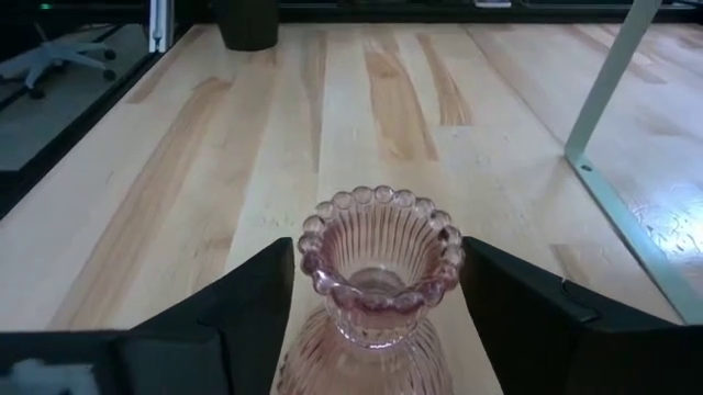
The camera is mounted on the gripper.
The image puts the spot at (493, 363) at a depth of 0.087 m.
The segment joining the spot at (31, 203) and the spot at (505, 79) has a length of 0.407 m.
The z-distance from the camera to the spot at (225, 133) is 0.285 m.
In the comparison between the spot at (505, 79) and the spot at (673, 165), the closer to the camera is the spot at (673, 165).
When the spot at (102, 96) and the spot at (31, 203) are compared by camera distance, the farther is the spot at (102, 96).
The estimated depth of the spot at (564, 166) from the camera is 0.257 m.
